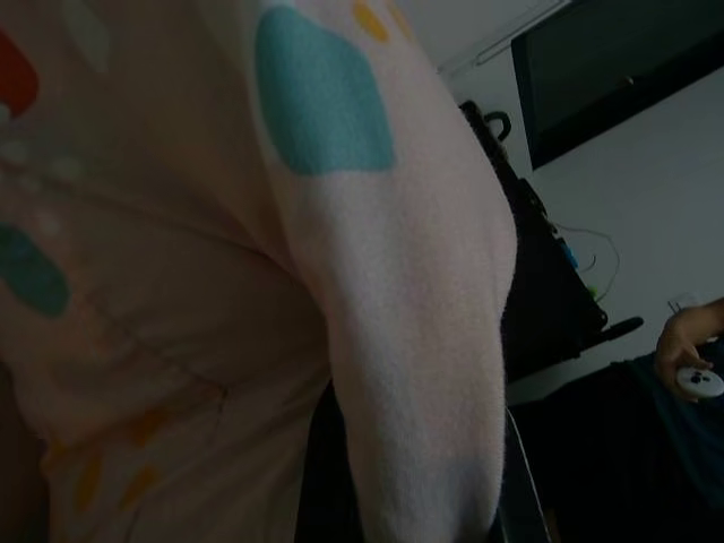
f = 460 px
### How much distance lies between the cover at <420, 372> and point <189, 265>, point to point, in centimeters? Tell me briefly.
Around 6.4 cm, point to point.

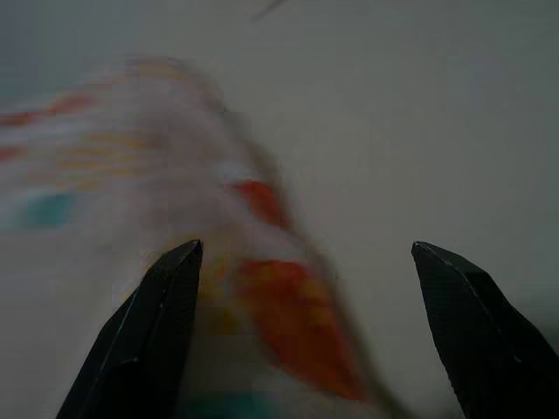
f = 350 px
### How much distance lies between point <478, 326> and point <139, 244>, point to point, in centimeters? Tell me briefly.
Around 11.2 cm, point to point.

